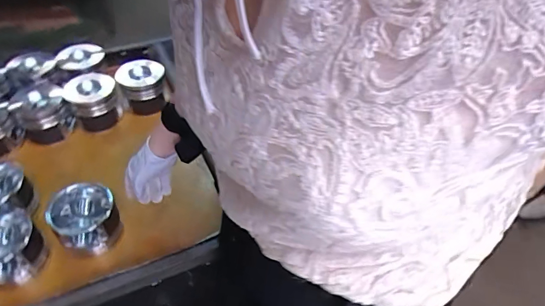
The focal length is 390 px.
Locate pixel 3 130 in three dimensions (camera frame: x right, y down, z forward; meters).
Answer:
(-0.605, -0.050, 0.879)

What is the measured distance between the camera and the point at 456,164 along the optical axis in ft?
0.646

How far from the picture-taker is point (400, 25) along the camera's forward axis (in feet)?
0.581

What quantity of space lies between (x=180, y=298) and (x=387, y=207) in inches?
30.05

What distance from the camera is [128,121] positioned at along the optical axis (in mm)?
1027

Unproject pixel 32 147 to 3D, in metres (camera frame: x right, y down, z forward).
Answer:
(-0.572, -0.014, 0.929)

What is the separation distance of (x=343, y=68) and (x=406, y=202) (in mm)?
81

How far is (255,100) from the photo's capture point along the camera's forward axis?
244 mm

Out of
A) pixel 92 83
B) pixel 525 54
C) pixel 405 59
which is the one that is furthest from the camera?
pixel 92 83

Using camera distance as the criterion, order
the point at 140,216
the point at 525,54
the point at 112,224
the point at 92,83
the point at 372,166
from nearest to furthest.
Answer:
the point at 525,54 < the point at 372,166 < the point at 112,224 < the point at 140,216 < the point at 92,83

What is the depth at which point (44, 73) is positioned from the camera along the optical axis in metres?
0.974

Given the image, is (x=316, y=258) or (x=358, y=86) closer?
(x=358, y=86)

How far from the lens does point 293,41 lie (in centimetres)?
20.6

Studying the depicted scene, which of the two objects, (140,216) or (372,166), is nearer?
(372,166)

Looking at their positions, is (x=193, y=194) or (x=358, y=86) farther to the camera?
(x=193, y=194)

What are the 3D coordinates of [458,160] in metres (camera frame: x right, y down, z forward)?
(0.093, 0.004, 0.195)

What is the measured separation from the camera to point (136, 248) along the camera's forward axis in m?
0.783

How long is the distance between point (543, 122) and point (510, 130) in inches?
0.52

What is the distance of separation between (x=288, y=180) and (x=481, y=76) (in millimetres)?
122

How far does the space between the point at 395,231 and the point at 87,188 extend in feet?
2.150

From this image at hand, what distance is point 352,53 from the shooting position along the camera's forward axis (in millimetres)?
194

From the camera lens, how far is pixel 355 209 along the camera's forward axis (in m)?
0.224

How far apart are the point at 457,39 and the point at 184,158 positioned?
49.9 centimetres
